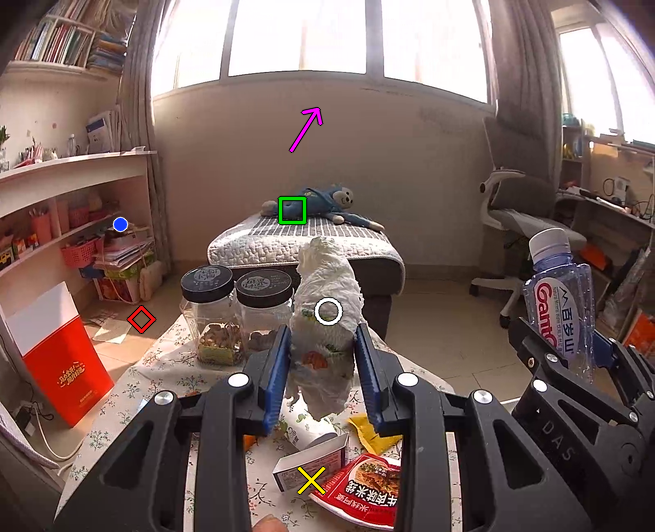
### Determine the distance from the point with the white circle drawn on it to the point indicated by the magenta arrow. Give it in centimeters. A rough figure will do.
121 centimetres

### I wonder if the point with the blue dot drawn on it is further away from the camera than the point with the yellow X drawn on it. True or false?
True

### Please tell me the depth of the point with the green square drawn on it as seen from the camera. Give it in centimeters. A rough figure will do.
The point with the green square drawn on it sits about 92 centimetres away.

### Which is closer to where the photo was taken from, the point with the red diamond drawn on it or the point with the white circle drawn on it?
Pretty sure it's the point with the white circle drawn on it.

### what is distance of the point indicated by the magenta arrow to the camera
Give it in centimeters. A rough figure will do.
I'd estimate 103 centimetres.

